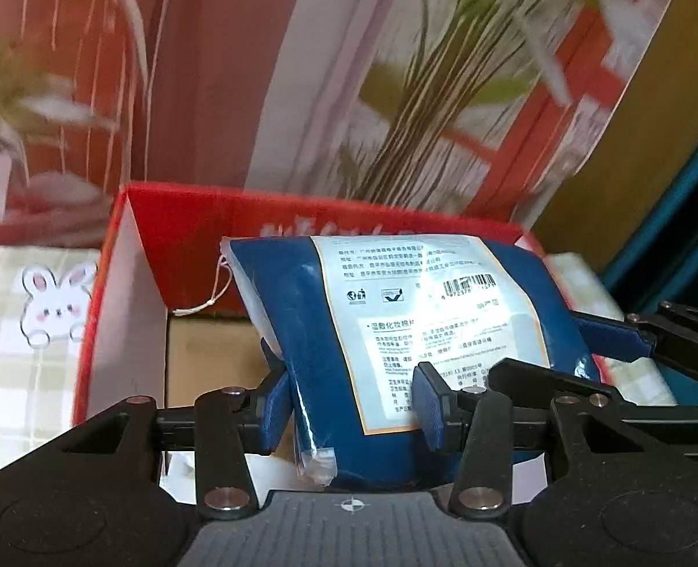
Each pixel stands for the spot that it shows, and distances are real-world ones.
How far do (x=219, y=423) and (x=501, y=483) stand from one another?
6.1cm

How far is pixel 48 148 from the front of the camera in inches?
12.86

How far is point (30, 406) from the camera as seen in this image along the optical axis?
23.5cm

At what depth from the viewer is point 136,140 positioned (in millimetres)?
358

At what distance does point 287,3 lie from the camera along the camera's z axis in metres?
0.300

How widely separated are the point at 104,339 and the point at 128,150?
262 mm

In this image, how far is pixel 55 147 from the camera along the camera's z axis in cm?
32.9

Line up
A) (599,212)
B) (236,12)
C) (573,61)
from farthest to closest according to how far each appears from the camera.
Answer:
1. (599,212)
2. (573,61)
3. (236,12)

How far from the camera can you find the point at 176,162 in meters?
0.394

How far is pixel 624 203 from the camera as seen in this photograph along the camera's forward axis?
59.5cm

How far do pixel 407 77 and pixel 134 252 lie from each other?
1.014 feet

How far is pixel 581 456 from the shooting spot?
70mm

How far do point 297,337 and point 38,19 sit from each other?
0.345m

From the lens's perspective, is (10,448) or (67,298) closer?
(10,448)

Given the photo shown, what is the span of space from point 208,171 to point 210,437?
1.255 ft

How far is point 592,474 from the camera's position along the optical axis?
0.063m

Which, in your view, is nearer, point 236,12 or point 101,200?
point 236,12

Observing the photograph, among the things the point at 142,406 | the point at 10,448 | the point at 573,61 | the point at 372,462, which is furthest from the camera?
the point at 573,61

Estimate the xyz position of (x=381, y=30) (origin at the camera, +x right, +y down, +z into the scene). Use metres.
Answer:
(0.030, -0.231, 0.343)

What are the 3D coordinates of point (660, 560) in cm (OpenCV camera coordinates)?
(4.4, 4.0, 3.9)

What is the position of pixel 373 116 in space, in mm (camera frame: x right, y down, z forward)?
(26, -175, 426)

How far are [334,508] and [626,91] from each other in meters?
0.584

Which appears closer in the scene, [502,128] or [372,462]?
[372,462]
